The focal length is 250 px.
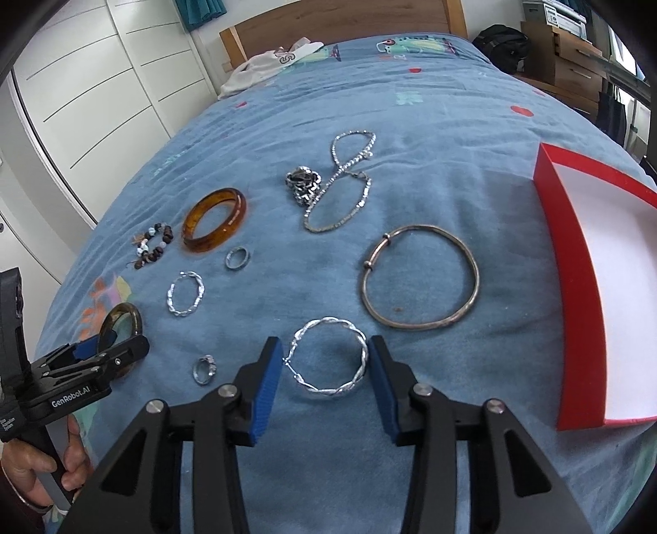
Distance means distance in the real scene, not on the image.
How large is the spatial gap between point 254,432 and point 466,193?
7.42 inches

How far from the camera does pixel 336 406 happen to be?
0.108 metres

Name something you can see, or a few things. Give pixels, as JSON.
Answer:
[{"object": "plain ring", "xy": [237, 258]}, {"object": "black bag", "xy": [501, 41]}, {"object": "twisted silver hoop", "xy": [357, 334]}, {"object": "chain necklace", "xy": [341, 193]}, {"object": "small stone ring", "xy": [203, 369]}, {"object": "thin metal bangle", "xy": [422, 324]}]

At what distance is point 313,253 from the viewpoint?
166 millimetres

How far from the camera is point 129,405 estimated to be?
0.451 feet

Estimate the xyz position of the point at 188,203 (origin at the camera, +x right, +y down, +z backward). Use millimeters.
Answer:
(-164, -89, -265)

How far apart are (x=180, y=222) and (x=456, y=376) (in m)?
0.293

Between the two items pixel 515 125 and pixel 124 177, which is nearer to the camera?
pixel 515 125

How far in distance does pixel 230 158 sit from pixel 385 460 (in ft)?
1.229

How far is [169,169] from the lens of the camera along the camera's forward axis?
0.412 metres

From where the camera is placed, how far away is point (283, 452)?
3.94 inches

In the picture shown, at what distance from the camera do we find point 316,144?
25.9 cm

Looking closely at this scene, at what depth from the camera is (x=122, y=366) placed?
141 mm

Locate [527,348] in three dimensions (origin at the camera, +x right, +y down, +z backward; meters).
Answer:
(0.100, 0.035, -0.091)

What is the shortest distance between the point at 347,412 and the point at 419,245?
102mm

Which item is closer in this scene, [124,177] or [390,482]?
[390,482]

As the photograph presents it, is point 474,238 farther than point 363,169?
No

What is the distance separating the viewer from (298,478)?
0.296 feet
